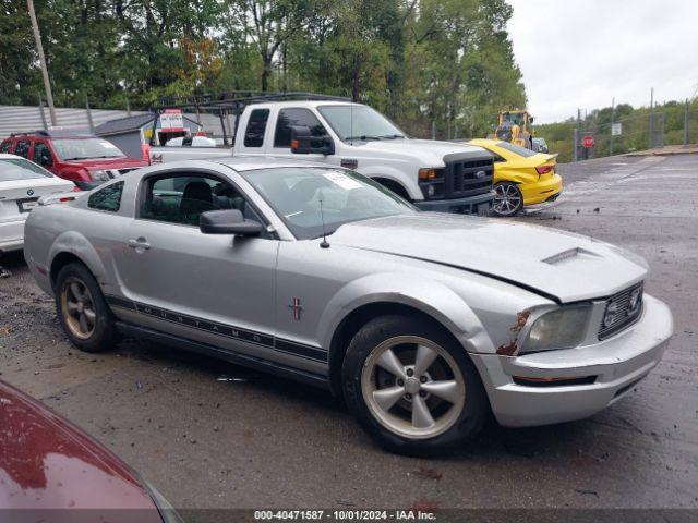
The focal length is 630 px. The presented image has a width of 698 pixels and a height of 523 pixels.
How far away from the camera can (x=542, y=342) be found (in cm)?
298

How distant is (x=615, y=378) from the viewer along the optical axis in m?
3.02

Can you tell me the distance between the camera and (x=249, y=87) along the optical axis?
3388cm

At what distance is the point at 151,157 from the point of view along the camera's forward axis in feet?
33.8

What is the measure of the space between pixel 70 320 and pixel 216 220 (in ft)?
7.41

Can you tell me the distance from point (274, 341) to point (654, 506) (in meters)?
2.15

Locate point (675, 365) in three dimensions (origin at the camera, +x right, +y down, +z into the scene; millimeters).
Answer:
(2304, 735, 4414)

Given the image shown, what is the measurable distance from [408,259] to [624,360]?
3.86ft

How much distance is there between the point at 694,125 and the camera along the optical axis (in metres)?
37.2

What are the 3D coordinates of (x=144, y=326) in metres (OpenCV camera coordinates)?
(-1.51, 0.48, 4.62)

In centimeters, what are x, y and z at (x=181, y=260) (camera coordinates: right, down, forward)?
(-113, 0, 423)

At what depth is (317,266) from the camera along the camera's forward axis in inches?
140

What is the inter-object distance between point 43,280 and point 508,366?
422 cm

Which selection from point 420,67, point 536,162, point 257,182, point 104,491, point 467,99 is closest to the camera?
point 104,491

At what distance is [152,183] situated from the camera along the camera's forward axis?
15.5 ft

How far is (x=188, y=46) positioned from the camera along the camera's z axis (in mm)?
30969

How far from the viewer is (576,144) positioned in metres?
34.8

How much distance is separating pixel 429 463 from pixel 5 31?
103 ft

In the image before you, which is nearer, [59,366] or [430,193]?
[59,366]

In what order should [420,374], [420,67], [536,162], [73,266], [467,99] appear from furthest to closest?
[467,99] > [420,67] > [536,162] > [73,266] > [420,374]

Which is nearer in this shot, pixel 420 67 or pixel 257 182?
pixel 257 182

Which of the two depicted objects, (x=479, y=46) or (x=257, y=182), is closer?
(x=257, y=182)

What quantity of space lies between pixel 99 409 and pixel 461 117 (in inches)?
1987
